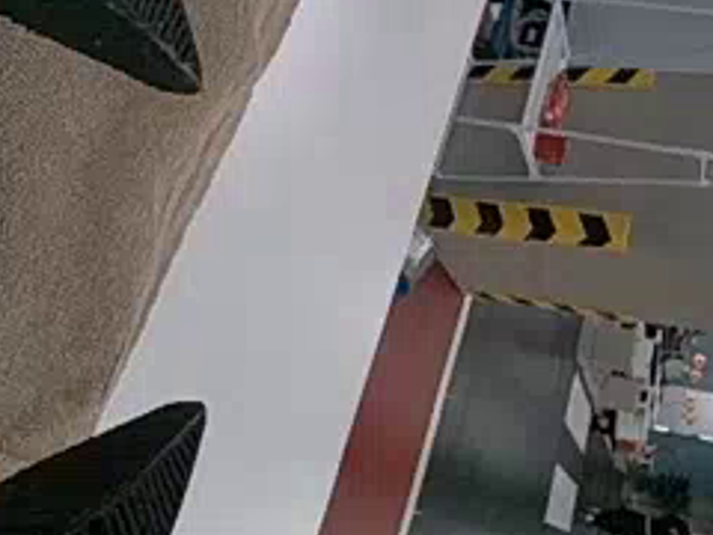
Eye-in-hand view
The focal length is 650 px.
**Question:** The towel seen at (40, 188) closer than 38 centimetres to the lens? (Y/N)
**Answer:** Y.

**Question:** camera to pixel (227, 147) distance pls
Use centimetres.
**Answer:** 32.3 centimetres.

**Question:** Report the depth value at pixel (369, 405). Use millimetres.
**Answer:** 2465 millimetres.

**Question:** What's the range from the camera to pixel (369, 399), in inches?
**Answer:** 96.6 inches.

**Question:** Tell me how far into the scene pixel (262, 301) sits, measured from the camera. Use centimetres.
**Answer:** 37.4 centimetres.

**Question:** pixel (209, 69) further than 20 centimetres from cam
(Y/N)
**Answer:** Y.

